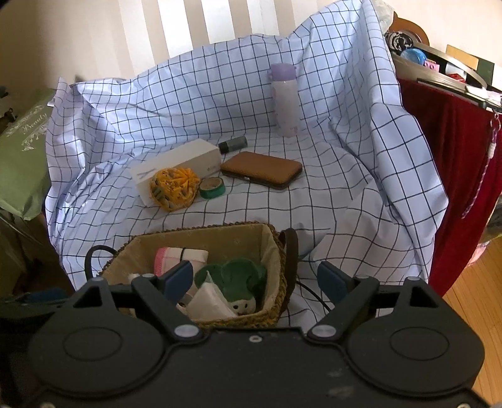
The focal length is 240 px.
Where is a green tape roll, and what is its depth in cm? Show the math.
Pixel: (212, 187)
Edge pixels: (199, 191), (224, 184)
Size in pixels = sqrt((224 - 199)**2 + (191 - 184)**2) = 26 px
True size ~ 4.7 cm
Distance = focal length * true size / size in pixels = 240 * 4.7 / 26 = 43.4 cm
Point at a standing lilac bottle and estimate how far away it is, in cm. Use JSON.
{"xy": [285, 100], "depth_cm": 51.0}
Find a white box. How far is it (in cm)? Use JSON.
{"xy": [176, 165], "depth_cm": 41.5}
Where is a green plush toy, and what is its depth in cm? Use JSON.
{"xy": [233, 276], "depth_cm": 26.6}
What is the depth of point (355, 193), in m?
0.355
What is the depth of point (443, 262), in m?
0.337
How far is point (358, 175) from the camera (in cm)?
36.6
